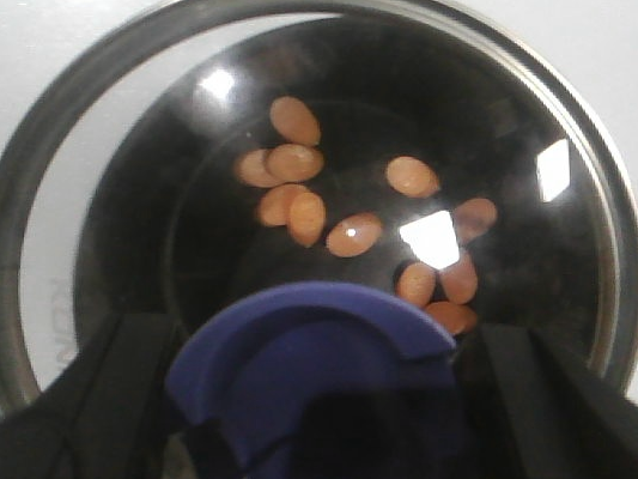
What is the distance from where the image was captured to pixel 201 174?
0.25 meters

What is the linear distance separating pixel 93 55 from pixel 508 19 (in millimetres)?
187

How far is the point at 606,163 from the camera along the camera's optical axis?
17.8 cm

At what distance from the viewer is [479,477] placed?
3.92 inches

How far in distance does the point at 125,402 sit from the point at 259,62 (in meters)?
0.17

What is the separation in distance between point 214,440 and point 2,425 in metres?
0.04

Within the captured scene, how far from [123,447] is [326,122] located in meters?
0.19

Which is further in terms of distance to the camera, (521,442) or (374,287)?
(374,287)

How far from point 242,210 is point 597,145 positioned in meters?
0.14

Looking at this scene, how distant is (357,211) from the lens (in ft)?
0.83

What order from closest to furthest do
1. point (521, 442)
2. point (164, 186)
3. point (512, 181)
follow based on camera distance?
point (521, 442) → point (512, 181) → point (164, 186)

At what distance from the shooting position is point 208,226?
0.840 ft

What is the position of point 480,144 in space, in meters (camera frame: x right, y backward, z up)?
(0.062, -0.224, 0.036)

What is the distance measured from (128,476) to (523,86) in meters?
0.16

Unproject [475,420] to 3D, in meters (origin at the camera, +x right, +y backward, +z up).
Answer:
(0.027, -0.101, -0.031)

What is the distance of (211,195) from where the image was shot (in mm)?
255

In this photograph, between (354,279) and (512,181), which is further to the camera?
(354,279)

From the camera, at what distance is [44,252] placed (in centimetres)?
26.1

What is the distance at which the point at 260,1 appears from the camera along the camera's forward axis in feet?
0.60

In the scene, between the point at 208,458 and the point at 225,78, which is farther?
the point at 225,78

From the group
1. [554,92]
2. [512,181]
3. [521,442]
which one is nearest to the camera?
[521,442]

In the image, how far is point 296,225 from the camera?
0.822ft

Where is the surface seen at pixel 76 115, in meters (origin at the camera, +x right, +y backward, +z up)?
(-0.071, -0.172, 0.036)
